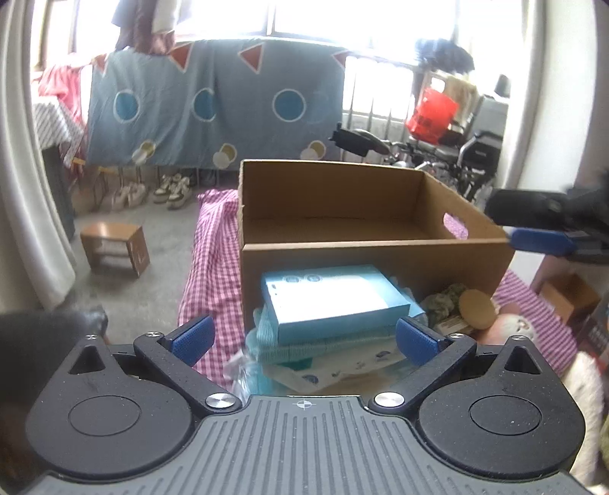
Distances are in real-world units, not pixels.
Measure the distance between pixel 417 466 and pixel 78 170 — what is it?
6.956 ft

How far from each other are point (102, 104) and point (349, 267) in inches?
73.38

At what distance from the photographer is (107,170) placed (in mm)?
1511

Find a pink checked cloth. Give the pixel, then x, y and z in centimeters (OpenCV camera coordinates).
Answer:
(213, 274), at (-11.9, 3.1, 35.5)

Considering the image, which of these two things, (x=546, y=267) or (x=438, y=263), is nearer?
(x=438, y=263)

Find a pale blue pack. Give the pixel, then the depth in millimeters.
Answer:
(331, 301), 198 millimeters

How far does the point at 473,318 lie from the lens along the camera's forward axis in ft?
0.81

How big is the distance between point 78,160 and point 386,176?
185.9 centimetres

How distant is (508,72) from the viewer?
3.866ft

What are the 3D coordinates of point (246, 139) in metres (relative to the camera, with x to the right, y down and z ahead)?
(-0.361, -0.668, 1.613)

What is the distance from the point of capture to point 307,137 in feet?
5.49

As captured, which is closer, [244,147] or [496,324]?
[496,324]

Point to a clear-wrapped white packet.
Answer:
(343, 368)

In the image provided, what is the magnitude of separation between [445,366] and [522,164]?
3.969 ft

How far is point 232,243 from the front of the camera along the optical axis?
0.43 meters

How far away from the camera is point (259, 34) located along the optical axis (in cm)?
142.2

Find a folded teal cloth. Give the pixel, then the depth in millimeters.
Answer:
(289,343), 181 millimeters

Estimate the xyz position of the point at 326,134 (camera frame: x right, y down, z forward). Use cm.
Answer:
(12.3, -72.7, 168.3)

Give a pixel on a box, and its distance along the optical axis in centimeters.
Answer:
(343, 213), 52.7 centimeters

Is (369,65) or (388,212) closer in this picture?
(388,212)

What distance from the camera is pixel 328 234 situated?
480 millimetres

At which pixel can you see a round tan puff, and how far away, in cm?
[478,308], 25.7 cm

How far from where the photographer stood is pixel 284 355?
0.601 feet
